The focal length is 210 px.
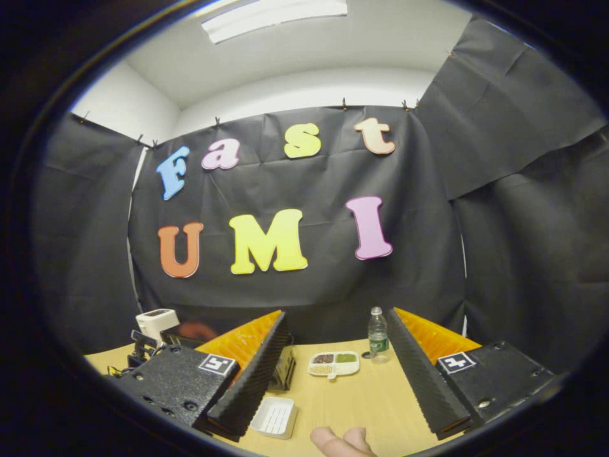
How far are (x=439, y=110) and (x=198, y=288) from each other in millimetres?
1609

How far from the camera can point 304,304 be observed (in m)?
0.822

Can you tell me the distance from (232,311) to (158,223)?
65.1 centimetres

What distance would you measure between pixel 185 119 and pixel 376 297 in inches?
84.41

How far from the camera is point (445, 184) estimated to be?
831 mm

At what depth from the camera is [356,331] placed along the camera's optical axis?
0.771 meters

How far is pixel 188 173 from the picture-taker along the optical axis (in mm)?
999

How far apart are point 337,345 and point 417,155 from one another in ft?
3.673

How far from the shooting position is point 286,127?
1072 millimetres

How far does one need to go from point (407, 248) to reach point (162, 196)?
1.323m

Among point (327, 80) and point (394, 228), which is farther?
point (327, 80)

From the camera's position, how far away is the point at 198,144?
1041 mm

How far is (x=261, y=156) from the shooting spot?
1034mm

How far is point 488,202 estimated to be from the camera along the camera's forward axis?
1.819 ft

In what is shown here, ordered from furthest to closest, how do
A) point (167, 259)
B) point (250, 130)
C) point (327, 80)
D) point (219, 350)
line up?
point (327, 80), point (250, 130), point (167, 259), point (219, 350)

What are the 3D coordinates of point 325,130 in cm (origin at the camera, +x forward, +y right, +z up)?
(103.7, 9.9, 63.3)

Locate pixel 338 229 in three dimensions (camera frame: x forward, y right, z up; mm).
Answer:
(887, 148, -5)

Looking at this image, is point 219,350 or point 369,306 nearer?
point 219,350

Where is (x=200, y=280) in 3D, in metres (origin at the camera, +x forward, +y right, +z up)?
(0.873, -0.512, -0.276)

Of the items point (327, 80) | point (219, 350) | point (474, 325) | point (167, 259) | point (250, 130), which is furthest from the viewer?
point (327, 80)

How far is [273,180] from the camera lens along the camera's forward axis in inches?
38.92

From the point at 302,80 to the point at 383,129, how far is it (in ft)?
3.563
